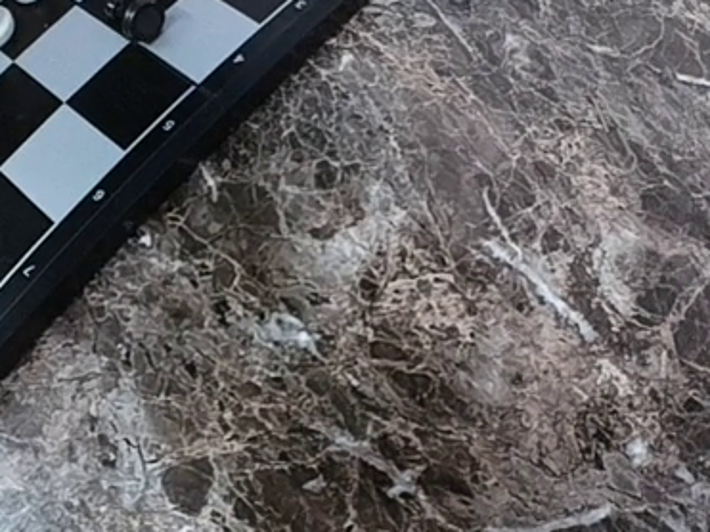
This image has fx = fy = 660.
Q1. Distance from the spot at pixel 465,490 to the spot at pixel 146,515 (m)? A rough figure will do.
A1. 0.10 m

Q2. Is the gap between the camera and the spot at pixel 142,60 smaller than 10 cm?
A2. No

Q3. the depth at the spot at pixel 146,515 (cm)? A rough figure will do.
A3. 18 cm

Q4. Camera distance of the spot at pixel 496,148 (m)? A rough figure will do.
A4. 0.22 m

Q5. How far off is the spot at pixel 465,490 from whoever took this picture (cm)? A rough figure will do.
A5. 19 cm

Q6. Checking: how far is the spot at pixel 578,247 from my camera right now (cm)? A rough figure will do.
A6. 21 cm

